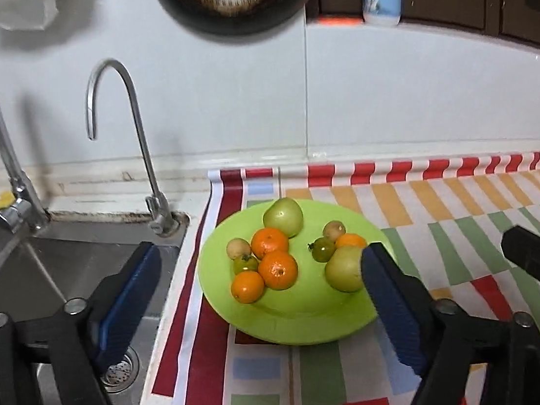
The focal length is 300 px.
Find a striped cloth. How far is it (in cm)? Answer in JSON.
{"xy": [254, 404], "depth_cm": 19.3}
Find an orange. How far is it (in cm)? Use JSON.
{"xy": [279, 269], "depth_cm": 28.6}
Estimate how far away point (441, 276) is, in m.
0.290
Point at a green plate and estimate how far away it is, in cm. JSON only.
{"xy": [303, 313], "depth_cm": 26.9}
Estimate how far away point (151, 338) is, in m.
0.267
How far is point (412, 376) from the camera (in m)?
0.195
